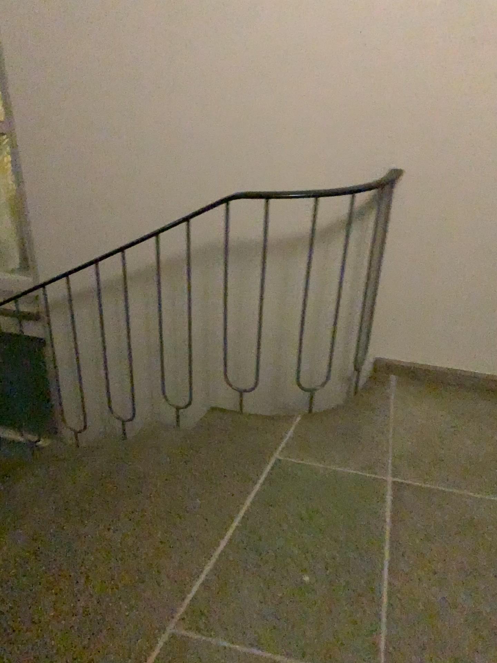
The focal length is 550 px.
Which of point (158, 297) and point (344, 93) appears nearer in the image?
point (344, 93)

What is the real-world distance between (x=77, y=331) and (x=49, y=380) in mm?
292

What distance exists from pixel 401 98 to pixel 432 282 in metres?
0.74

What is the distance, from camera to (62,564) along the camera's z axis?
1721 mm

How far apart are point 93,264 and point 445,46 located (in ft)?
5.38

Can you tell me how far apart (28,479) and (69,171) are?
4.76 ft

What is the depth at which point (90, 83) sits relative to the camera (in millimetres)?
2301

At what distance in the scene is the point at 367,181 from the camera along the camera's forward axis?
2168mm

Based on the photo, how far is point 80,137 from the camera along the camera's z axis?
7.96ft

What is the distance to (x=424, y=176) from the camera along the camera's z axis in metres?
2.11

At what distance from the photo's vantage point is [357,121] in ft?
6.84

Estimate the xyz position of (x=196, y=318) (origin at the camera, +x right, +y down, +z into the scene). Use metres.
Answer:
(-0.23, -0.03, 2.53)

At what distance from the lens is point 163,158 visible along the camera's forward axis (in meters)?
2.36

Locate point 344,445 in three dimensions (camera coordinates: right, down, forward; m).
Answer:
(0.37, 0.46, 2.09)

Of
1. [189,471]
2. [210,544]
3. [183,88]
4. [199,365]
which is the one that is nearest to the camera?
[210,544]

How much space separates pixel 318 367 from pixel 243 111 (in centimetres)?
112

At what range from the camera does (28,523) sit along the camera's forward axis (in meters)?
2.08

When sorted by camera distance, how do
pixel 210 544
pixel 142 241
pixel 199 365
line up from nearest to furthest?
pixel 210 544 → pixel 142 241 → pixel 199 365

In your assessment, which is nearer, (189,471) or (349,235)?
(189,471)

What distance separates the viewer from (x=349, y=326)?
7.89 ft

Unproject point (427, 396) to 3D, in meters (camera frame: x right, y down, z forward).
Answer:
(0.78, 0.31, 2.39)

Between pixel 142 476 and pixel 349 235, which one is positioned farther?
pixel 349 235

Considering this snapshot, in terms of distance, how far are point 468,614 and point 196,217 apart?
1.72 m
